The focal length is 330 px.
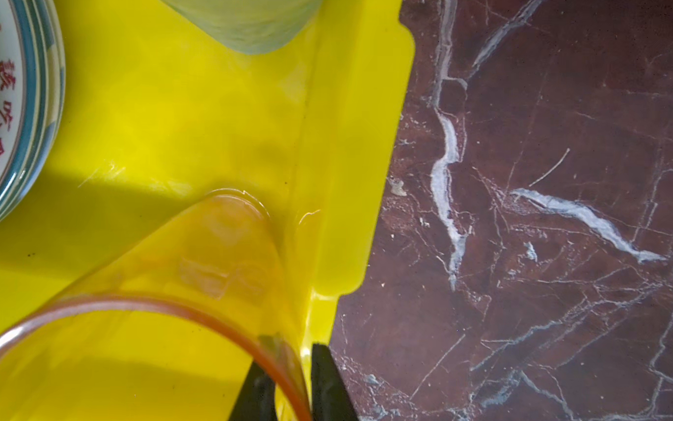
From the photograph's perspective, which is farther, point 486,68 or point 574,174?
point 574,174

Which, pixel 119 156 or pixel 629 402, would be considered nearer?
pixel 119 156

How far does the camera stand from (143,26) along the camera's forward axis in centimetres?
16.4

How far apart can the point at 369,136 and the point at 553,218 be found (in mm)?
199

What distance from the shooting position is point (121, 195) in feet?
0.611

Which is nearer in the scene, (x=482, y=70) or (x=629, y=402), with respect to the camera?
(x=482, y=70)

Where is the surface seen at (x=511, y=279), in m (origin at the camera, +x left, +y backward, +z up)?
(-0.120, -0.261, -0.043)

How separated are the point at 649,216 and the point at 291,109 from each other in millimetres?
262

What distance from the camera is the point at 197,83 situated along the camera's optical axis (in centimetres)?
17.9

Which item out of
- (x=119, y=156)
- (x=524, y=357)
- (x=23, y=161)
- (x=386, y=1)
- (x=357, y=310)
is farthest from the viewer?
(x=524, y=357)

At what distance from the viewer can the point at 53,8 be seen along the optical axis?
5.68 inches

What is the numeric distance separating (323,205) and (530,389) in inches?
10.23

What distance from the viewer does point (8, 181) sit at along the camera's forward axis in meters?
0.143

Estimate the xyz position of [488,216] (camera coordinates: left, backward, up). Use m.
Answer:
(-0.101, -0.244, -0.002)

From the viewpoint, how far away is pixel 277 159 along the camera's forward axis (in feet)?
0.657

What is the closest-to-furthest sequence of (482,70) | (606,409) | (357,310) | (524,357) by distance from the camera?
(482,70)
(357,310)
(524,357)
(606,409)

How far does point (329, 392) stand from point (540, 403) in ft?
0.926

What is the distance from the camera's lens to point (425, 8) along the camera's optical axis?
19.9cm

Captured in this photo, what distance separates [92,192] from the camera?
182mm

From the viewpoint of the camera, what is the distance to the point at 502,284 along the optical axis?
0.854ft

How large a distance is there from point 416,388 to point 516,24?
243 mm

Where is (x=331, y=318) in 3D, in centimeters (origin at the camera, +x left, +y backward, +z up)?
(0.3, -12.8, -3.7)

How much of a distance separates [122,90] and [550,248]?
29.8 cm
